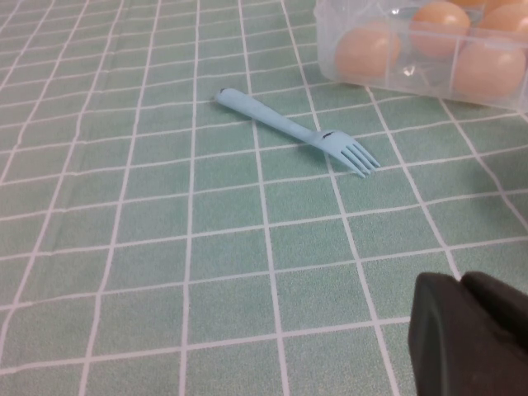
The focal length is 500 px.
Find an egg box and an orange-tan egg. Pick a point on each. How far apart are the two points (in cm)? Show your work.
Egg box: pixel (374, 43), depth ≈ 36.0 cm
Orange-tan egg: pixel (490, 66), depth ≈ 33.7 cm
Difference across the image ≈ 7.5 cm
Depth difference = 36.0 - 33.7 = 2.3 cm
Distance = sqrt(difference across the image^2 + depth difference^2) = sqrt(7.5^2 + 2.3^2) = 7.8 cm
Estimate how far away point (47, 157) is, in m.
0.387
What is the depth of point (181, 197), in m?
0.332
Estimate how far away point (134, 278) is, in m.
0.285
